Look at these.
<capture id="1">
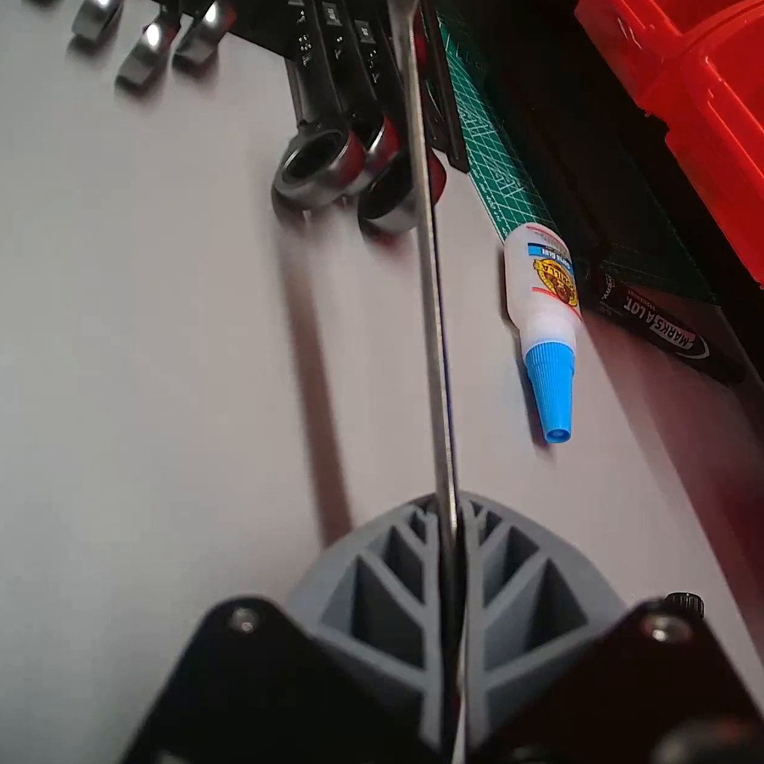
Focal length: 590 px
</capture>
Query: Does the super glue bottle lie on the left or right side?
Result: Right
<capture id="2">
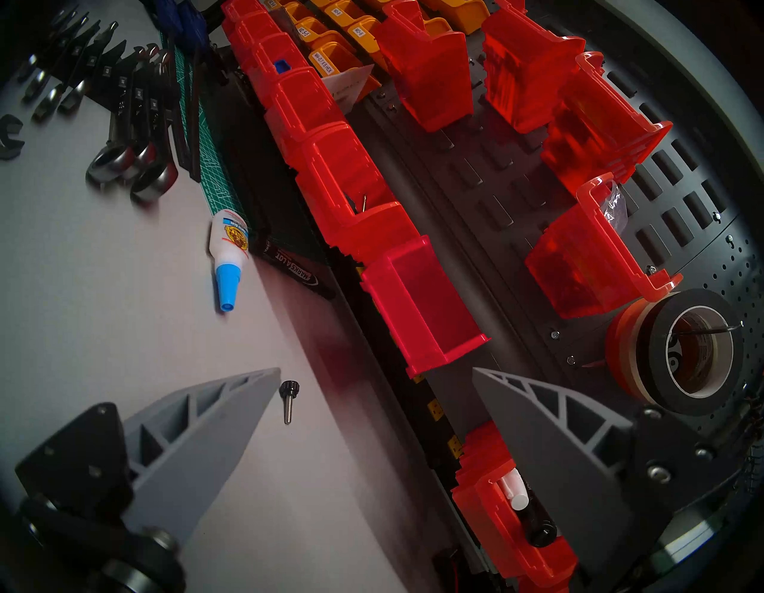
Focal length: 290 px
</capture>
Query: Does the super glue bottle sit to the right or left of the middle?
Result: Left
